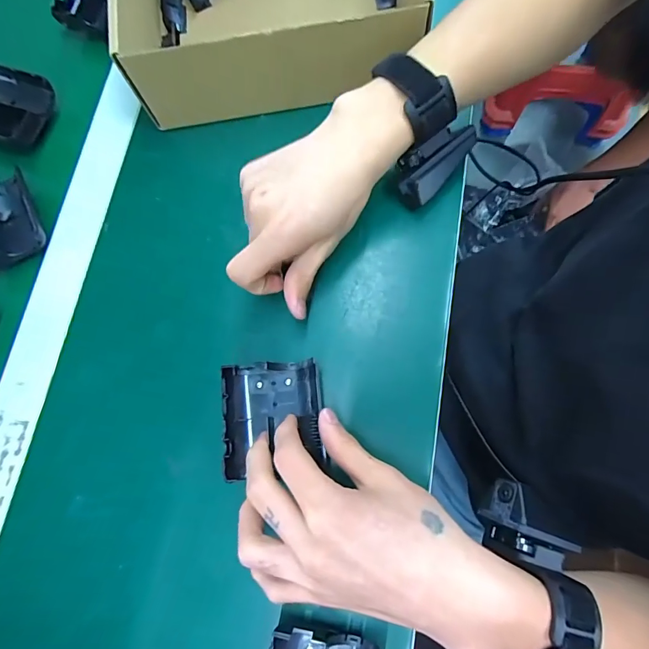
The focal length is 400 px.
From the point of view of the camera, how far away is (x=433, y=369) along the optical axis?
318 millimetres

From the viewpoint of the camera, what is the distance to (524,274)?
38.5 cm

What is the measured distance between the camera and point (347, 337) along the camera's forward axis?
1.026 ft

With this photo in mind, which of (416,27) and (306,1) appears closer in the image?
(416,27)

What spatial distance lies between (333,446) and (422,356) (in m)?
0.12

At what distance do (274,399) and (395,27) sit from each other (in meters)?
0.28

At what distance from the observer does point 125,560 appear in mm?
278

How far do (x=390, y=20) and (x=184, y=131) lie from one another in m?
0.19

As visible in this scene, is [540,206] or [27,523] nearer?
[27,523]

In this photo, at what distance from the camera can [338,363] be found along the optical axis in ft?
1.01

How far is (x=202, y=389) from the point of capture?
1.011 ft

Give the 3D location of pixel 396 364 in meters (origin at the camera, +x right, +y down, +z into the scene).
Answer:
(0.058, 0.033, 0.314)

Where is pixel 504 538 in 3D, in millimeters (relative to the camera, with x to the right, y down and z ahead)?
(113, 134, 240)

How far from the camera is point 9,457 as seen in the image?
306 mm

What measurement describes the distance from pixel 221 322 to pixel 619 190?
29.5 cm

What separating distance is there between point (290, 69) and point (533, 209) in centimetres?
81.6

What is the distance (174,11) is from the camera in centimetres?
40.4

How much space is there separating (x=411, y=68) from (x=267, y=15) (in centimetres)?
22.9

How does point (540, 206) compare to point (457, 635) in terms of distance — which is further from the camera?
point (540, 206)

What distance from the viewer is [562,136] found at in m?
1.08

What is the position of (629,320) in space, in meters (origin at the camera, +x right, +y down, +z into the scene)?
(0.186, -0.002, 0.236)

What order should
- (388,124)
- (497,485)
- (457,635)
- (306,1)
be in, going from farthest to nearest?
1. (306,1)
2. (388,124)
3. (497,485)
4. (457,635)

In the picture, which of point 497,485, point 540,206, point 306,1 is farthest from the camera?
point 540,206
